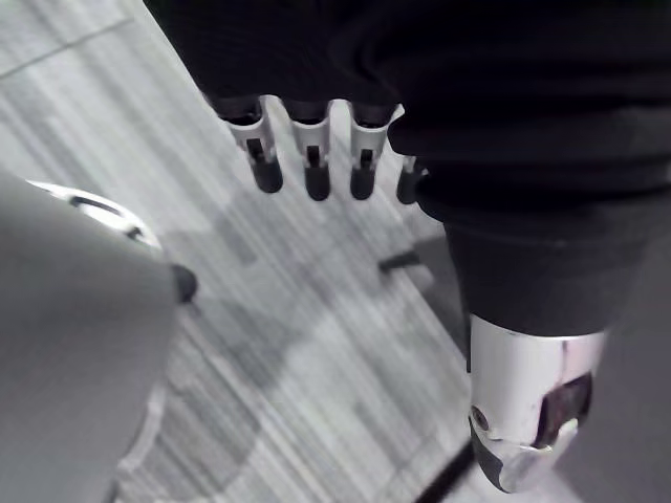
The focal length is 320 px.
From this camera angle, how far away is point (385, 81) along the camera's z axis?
55 millimetres

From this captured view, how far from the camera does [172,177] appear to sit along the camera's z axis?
0.56 m

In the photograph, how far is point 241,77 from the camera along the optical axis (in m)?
0.06

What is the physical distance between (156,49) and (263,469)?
77.0 centimetres

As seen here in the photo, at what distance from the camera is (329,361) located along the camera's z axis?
619 millimetres

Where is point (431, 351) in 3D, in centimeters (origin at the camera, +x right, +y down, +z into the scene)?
(18.6, 19.7, 68.6)

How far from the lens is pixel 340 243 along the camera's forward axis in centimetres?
64.1

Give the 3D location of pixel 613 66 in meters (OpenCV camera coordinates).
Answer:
(0.059, -0.043, 0.070)

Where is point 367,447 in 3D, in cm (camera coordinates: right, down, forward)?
(4.4, 37.3, 63.2)

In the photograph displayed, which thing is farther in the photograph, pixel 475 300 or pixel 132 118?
pixel 132 118

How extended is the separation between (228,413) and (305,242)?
33.6 centimetres

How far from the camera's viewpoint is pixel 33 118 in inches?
19.84

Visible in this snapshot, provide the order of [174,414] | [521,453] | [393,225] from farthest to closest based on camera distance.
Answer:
[393,225]
[174,414]
[521,453]

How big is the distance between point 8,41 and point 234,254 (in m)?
0.48

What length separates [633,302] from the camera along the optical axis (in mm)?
250

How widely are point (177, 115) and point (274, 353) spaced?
0.46 meters

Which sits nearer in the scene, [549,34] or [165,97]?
[549,34]

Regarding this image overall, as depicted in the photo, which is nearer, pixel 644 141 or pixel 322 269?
pixel 644 141

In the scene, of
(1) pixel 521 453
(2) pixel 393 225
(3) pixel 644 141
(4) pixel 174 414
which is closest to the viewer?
(3) pixel 644 141

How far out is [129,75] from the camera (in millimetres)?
548

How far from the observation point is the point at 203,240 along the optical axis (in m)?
0.56

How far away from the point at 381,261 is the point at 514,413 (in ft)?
1.93

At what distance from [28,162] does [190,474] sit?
1.865 ft
